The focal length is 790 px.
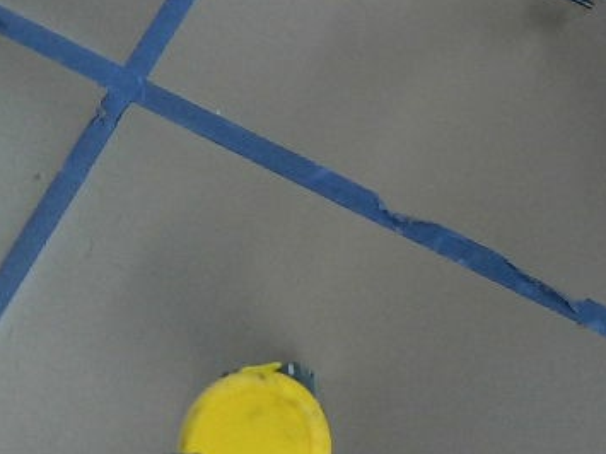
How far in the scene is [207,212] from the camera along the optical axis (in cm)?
29.6

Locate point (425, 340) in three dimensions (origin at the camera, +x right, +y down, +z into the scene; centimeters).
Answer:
(4.4, 4.0, 28.1)

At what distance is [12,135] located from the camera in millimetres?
307

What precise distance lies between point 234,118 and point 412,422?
128 millimetres

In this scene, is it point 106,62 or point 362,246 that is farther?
point 106,62

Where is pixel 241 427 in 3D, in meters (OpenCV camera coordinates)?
(-0.015, 0.051, 0.207)

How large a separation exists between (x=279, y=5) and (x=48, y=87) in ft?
0.304

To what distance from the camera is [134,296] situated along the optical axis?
11.52 inches

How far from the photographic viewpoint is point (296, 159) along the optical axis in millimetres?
296

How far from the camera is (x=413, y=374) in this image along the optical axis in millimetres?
279

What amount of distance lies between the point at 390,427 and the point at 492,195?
0.091m

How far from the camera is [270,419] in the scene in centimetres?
20.6

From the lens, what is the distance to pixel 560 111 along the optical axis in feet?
0.955

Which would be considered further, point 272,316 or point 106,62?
point 106,62

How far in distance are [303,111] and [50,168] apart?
0.095m

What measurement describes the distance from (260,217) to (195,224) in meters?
0.024

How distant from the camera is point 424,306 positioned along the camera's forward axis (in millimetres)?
283

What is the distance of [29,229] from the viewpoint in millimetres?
300

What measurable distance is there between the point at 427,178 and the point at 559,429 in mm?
100

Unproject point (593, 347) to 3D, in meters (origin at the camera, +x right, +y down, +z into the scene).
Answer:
(0.103, 0.043, 0.276)
